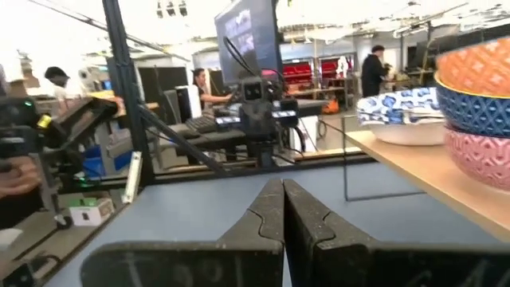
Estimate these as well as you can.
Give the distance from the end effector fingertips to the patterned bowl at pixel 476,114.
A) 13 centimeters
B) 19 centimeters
B
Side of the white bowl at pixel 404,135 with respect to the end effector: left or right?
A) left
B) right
B
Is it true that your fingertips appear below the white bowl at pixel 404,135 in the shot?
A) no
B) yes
B
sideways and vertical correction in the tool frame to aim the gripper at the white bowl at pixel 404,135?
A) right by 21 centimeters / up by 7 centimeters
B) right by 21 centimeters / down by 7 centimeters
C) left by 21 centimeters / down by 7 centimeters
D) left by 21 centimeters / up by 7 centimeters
B
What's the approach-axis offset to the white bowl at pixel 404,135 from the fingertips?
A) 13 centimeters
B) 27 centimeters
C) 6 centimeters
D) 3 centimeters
B
